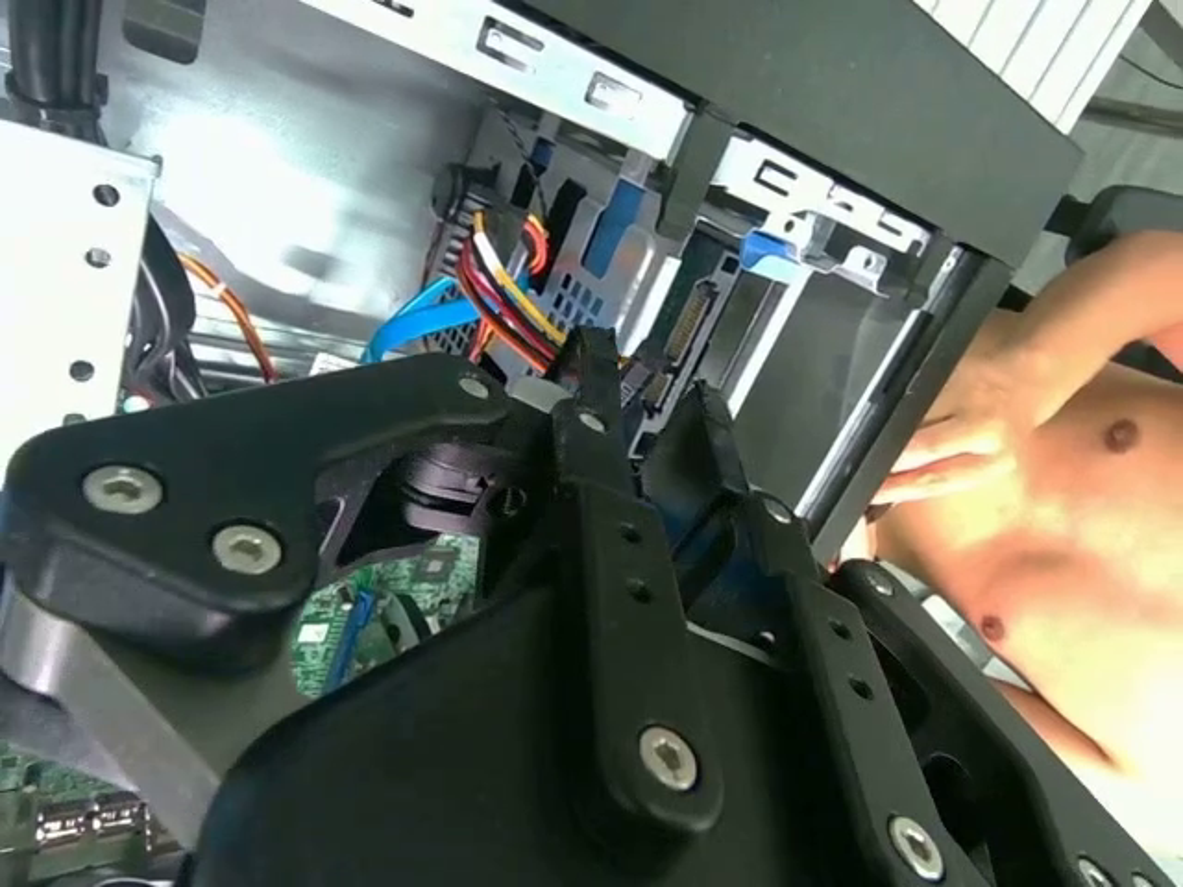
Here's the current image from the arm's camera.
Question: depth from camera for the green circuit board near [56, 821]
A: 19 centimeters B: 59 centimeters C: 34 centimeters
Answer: C

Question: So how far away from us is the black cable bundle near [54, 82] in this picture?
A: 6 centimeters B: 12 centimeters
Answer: B

